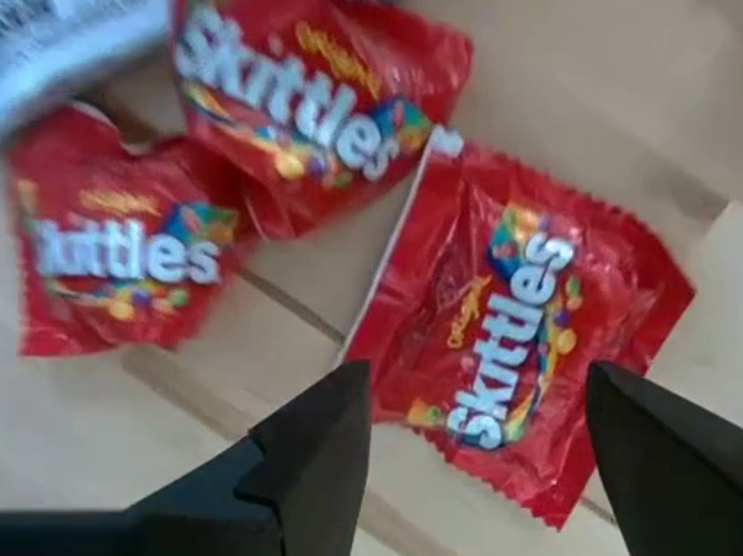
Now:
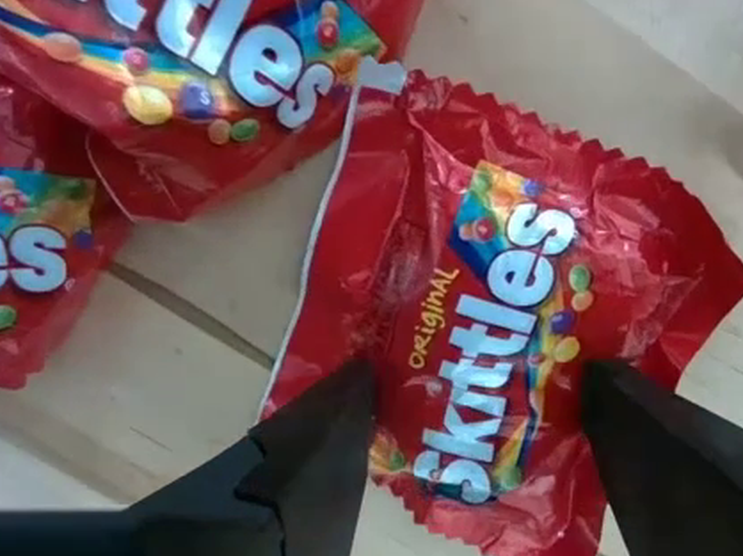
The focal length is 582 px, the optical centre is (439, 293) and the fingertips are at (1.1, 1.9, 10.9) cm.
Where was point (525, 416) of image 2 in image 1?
[532, 388]
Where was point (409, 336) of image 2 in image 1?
[449, 324]
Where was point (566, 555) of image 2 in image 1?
[556, 495]
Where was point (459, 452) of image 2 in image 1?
[482, 410]
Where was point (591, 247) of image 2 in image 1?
[583, 266]
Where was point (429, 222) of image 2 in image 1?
[471, 244]
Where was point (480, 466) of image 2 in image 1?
[496, 422]
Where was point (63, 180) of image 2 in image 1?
[220, 211]
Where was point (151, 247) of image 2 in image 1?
[268, 257]
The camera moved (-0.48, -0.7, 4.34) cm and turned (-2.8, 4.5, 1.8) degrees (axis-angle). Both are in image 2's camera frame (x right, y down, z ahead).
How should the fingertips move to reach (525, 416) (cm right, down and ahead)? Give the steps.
Match in image 1: (532, 388)
Lens distortion: small
With the camera's turn undone = (532, 388) rotated by (2.8, -4.5, -1.8) degrees = (488, 356)
Parallax in y = 356 - 416 = -60 px
Pixels from centre = 356 - 293 = 63 px
Depth = (focal length · move down - pixels from centre · move ahead) / parallax = (582 · (-0.7) - 63 · 4.34) / (-60) = (-407.4 - 273.42) / (-60) = -680.82 / (-60) = 11.3 cm
Right of the camera = (x - centre x) · depth / focal length = (525 - 439) · 11.3 / 582 = 1.7 cm
Down from the camera = (y - centre y) · depth / focal length = (416 - 293) · 11.3 / 582 = 2.4 cm
Offset = (right, down, depth) - fingertips = (1.7, 2.4, 11.3) - (1.1, 1.9, 10.9) = (0.6, 0.5, 0.4) cm
Between the fingers? yes
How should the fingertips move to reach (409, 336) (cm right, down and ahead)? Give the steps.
Match in image 1: (449, 324)
Lens distortion: small
With the camera's turn undone = (449, 324) rotated by (2.8, -4.5, -1.8) degrees = (404, 296)
Parallax in y = 296 - 336 = -40 px
Pixels from centre = 296 - 293 = 3 px
Depth = (focal length · move down - pixels from centre · move ahead) / parallax = (582 · (-0.7) - 3 · 4.34) / (-40) = (-407.4 - 13.02) / (-40) = -420.42 / (-40) = 10.5 cm
Right of the camera = (x - centre x) · depth / focal length = (409 - 439) · 10.5 / 582 = -0.5 cm
Down from the camera = (y - centre y) · depth / focal length = (336 - 293) · 10.5 / 582 = 0.8 cm
Offset = (right, down, depth) - fingertips = (-0.5, 0.8, 10.5) - (1.1, 1.9, 10.9) = (-1.6, -1.1, -0.4) cm
Between the fingers? maybe
